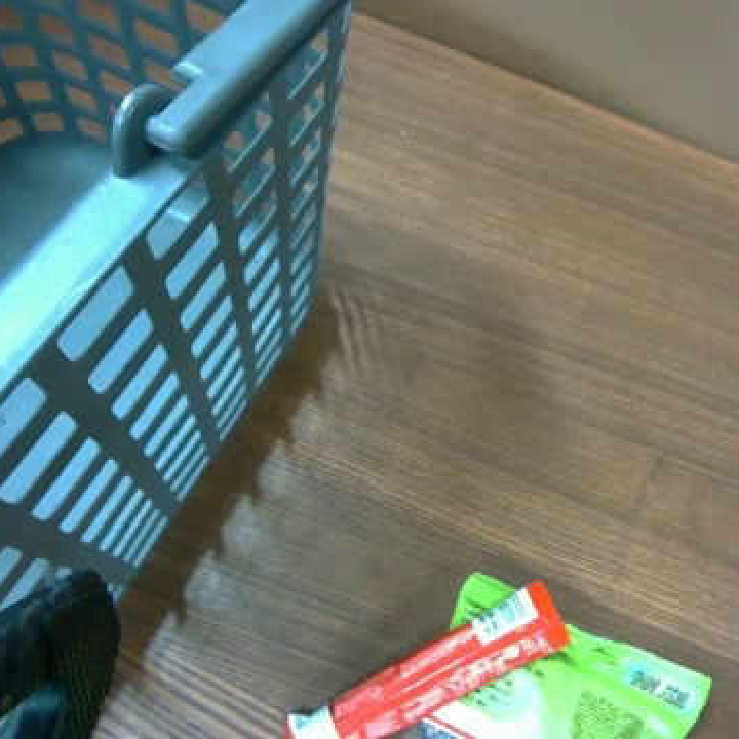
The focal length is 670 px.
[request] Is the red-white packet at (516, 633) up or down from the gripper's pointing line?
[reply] down
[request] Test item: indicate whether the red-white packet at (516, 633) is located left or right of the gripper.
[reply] right
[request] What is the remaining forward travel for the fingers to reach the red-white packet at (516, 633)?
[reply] roughly 17.3 centimetres
